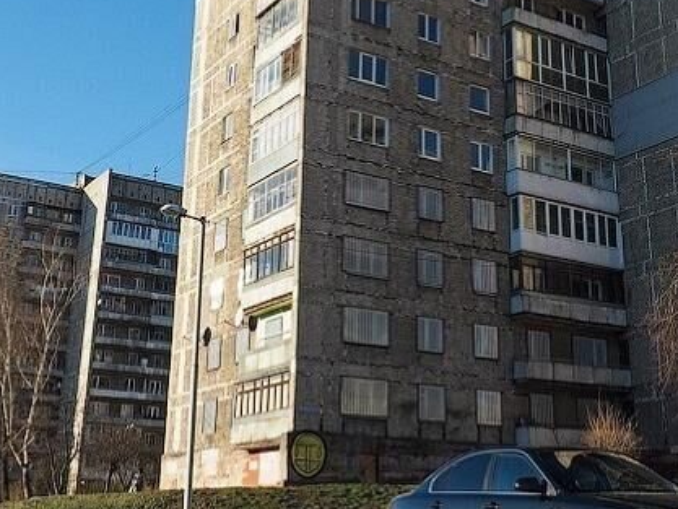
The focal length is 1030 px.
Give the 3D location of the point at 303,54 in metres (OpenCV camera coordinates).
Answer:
(-1.42, -7.98, 40.69)

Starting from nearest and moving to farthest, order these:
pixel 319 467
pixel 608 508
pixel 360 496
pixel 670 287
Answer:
pixel 608 508
pixel 670 287
pixel 360 496
pixel 319 467

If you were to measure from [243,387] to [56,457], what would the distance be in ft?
111

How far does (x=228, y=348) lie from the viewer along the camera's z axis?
42914 mm

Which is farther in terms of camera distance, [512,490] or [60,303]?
[60,303]

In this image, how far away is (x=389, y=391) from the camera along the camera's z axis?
39245mm

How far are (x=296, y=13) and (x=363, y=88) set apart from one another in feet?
13.8

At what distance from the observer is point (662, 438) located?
41.8 metres

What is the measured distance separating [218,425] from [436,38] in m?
18.7

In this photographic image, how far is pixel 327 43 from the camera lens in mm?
41126

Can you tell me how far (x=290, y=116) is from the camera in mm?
40943

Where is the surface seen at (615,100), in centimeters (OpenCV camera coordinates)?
(1294, -722, 4716)

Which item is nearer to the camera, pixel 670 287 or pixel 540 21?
pixel 670 287

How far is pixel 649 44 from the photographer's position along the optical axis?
45681 mm

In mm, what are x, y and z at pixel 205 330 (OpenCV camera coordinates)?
(-5660, 3216, 44789)

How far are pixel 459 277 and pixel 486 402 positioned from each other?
5.07m

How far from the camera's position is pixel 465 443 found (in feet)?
131

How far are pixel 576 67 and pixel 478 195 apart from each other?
906 cm

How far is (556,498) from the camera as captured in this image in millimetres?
9923

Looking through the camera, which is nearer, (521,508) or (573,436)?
(521,508)

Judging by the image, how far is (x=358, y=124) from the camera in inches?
1616

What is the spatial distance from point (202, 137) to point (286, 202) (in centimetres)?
1124

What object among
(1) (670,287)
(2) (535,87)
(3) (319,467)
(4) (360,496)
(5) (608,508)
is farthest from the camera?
(2) (535,87)
